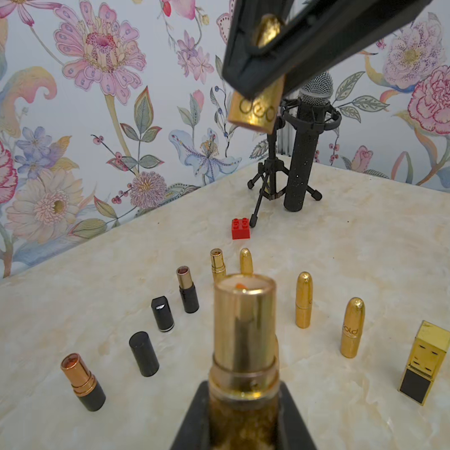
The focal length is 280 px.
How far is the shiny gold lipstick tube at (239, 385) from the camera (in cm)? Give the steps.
Actual size ≈ 1.8 cm
Opposite edges: (209, 385), (279, 385)
Size in pixels = 279 − 209 = 70 px
Distance from the camera = focal length × actual size ÷ size in pixels = 280 × 1.8 ÷ 70 = 7.2 cm
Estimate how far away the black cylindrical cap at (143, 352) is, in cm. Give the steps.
Actual size ≈ 5.0 cm
Opposite edges: (136, 333), (152, 375)
Size in pixels = √((152 − 136)² + (375 − 333)²) = 45 px
Distance from the camera = focal length × actual size ÷ size in pixels = 280 × 5.0 ÷ 45 = 31.1 cm
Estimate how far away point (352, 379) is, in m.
0.290
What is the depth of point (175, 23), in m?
0.574
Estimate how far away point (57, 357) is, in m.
0.342
